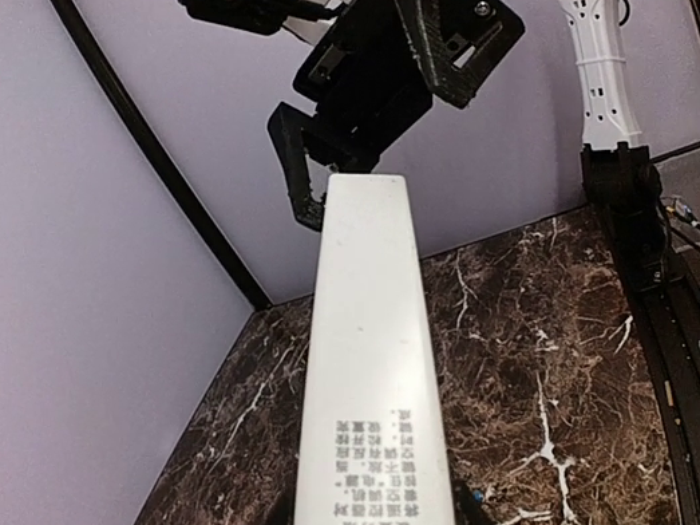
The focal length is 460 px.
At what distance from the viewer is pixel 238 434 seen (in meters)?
0.646

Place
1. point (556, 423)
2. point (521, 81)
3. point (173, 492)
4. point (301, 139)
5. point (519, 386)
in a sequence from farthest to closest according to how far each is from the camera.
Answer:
point (521, 81) > point (173, 492) > point (519, 386) > point (556, 423) > point (301, 139)

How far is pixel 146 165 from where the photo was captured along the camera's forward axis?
0.883m

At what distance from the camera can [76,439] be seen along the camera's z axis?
585 millimetres

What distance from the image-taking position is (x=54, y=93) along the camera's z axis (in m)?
0.706

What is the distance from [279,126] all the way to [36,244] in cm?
61.0

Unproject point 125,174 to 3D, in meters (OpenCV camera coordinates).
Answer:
(-0.446, -0.172, 0.826)

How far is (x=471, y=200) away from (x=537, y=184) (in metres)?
0.121

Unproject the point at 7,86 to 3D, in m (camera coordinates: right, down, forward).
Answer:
(-0.609, -0.308, 0.615)

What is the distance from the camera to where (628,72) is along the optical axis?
0.590 m

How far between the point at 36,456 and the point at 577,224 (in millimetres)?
873

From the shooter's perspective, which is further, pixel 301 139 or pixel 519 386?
pixel 519 386

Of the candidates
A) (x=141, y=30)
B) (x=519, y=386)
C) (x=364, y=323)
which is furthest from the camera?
(x=141, y=30)

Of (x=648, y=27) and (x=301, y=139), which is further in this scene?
(x=648, y=27)

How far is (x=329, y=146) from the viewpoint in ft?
0.816

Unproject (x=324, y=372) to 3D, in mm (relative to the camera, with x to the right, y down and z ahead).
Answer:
(-6, 24, 97)

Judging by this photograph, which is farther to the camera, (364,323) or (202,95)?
(202,95)

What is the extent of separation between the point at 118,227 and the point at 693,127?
103.6 cm

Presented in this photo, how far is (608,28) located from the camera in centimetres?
39.5

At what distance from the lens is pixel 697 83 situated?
55.5cm

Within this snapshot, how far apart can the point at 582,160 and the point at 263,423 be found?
56.0cm

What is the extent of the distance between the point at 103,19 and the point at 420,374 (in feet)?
3.223

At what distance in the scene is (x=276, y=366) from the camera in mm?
758
